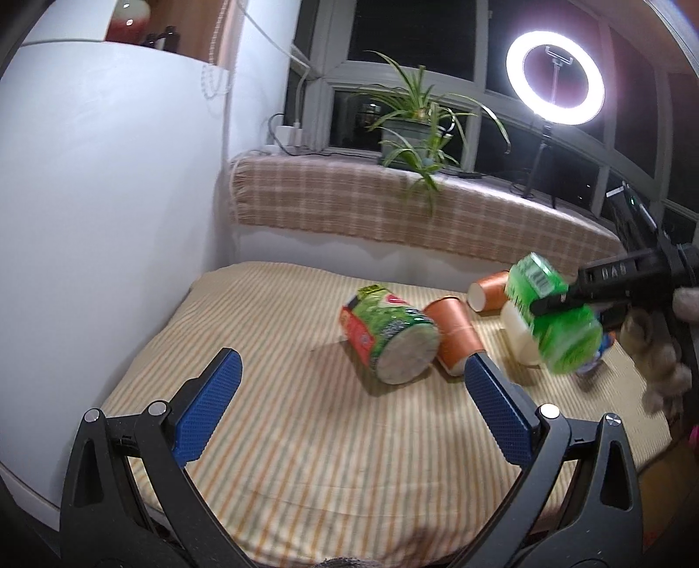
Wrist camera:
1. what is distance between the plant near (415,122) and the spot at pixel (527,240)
0.339 metres
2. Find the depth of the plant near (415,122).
0.493 metres
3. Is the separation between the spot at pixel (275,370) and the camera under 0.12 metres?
no
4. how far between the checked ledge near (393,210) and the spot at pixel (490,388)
0.426 metres
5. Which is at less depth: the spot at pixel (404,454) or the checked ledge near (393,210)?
the spot at pixel (404,454)
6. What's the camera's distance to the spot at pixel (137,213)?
0.279 metres
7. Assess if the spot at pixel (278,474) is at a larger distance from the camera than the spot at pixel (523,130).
no
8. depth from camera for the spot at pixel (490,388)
0.081 metres
